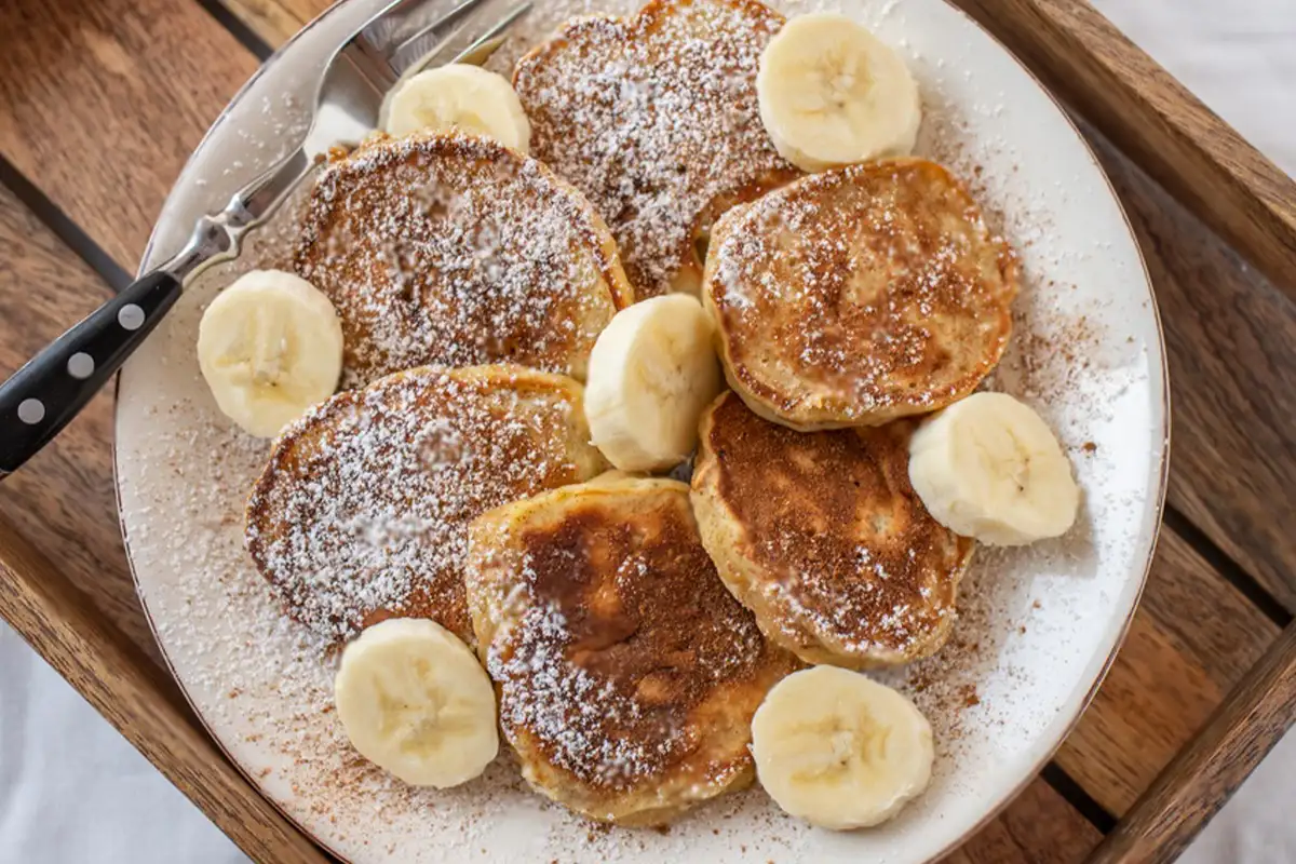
Can you tell how far the small round pancake seen at x=406, y=489 is from the camera (millimeters)? Just the number.
368
Please give distance of the small round pancake seen at x=406, y=489 from the banana slice seen at x=840, y=747. Give it in millimeters. Just the number.
102
Is the banana slice seen at x=840, y=747 out past 900 millimeters from the camera?
nope
What's the depth of point x=169, y=464 in this frame (millimeters)? Just the number.
382
What's the distance from my viewpoint to point x=521, y=705 (millimeters)? Just the number.
362
In this picture, how far from the camera is point x=86, y=232 (millimeters)? Just the number.
409
How far off is point x=521, y=705 from point x=617, y=699 (millimeters)? Just the number.
19
